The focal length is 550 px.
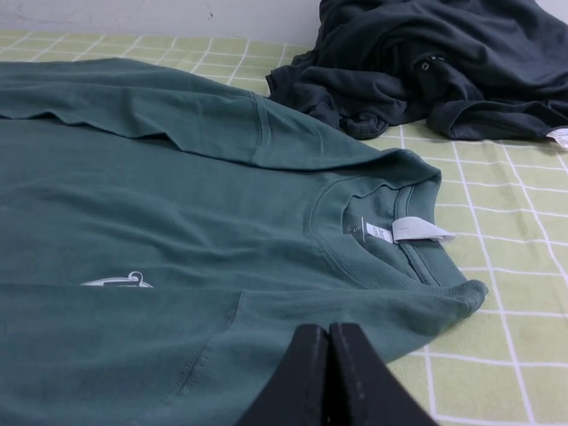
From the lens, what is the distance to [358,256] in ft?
1.070

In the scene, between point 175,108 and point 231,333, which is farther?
point 175,108

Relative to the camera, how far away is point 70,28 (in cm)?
77.0

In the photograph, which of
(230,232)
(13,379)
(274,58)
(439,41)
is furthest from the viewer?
(274,58)

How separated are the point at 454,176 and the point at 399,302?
0.590ft

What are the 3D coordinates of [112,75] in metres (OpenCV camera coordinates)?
(-0.145, -0.117, 0.481)

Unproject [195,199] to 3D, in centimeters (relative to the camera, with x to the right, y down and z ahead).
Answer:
(-6.0, -0.9, 37.9)

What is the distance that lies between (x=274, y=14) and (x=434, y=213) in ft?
1.395

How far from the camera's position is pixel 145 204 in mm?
357

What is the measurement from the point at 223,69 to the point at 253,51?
6.8cm

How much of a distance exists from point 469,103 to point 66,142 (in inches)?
12.98

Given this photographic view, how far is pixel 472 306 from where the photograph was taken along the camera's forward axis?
300 millimetres

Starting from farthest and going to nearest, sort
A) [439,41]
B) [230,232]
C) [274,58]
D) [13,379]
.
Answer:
[274,58] > [439,41] > [230,232] > [13,379]

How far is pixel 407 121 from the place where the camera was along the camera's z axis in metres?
0.514

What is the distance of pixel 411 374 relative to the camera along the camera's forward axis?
27.7 centimetres

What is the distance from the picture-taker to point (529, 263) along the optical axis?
1.136 ft

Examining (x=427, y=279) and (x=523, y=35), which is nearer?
(x=427, y=279)

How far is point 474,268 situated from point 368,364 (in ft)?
0.885

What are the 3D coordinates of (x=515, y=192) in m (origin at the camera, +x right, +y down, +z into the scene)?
(0.176, -0.016, 0.414)

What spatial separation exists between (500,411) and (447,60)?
0.320 meters

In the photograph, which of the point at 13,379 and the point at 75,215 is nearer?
the point at 13,379

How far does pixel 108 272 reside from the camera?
314 millimetres

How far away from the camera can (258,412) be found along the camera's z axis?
0.080 m
